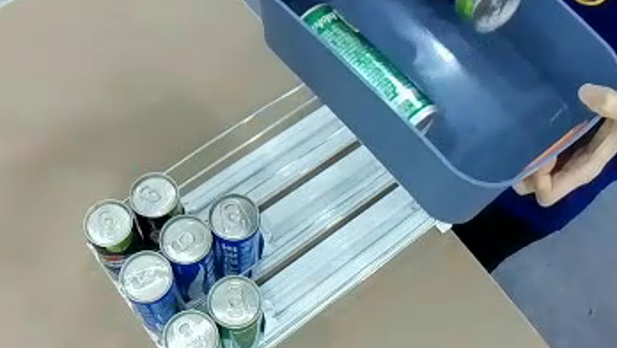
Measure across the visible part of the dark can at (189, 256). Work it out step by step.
True size: about 4.3 cm
Opposite edges: (172, 264), (213, 247)
Size in the image = sqrt((213 - 172)^2 + (264 - 247)^2) = 44 px
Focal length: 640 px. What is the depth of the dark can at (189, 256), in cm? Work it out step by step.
Distance = focal length * true size / size in the image = 640 * 4.3 / 44 = 62.5 cm
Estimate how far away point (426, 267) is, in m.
0.770
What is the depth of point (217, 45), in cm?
87.7
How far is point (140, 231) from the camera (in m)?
0.671
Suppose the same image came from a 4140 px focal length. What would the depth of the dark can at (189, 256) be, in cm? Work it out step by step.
Distance = focal length * true size / size in the image = 4140 * 4.3 / 44 = 404.6 cm
